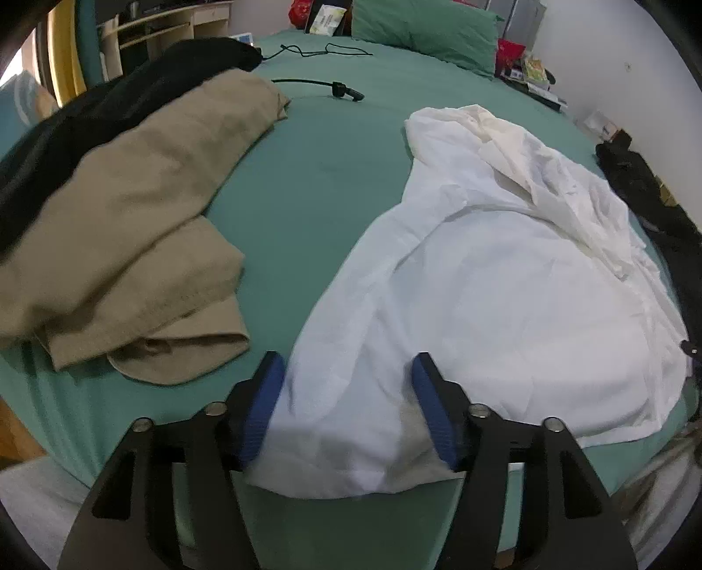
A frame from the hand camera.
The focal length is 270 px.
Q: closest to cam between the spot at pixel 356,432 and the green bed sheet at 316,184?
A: The spot at pixel 356,432.
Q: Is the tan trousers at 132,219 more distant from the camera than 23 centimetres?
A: No.
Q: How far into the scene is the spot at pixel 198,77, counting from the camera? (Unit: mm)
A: About 145 millimetres.
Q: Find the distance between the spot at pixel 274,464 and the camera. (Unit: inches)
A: About 3.6 inches.
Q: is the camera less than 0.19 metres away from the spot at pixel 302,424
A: Yes.
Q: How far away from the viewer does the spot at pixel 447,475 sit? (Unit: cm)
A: About 9.5 centimetres.
